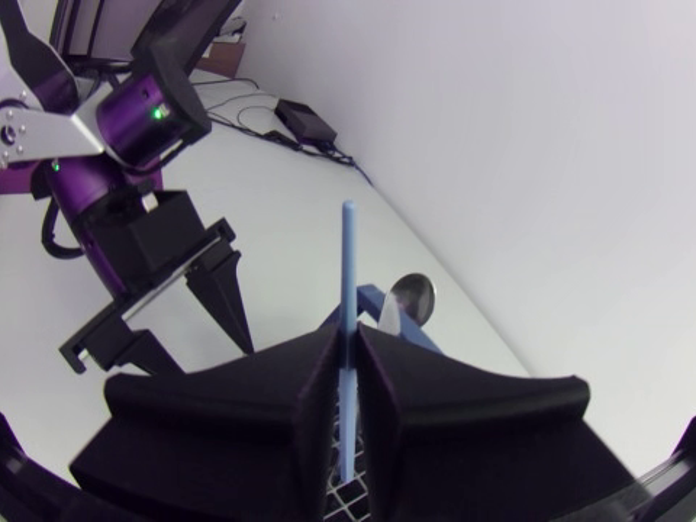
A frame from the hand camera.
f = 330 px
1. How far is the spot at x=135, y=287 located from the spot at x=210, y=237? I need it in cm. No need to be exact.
approximately 8 cm
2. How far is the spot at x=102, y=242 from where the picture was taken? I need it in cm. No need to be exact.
approximately 15 cm
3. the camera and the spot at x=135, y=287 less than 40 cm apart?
yes
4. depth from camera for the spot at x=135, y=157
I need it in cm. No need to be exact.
approximately 16 cm
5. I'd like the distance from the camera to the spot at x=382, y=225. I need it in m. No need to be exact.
approximately 0.75 m
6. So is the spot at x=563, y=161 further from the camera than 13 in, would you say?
yes
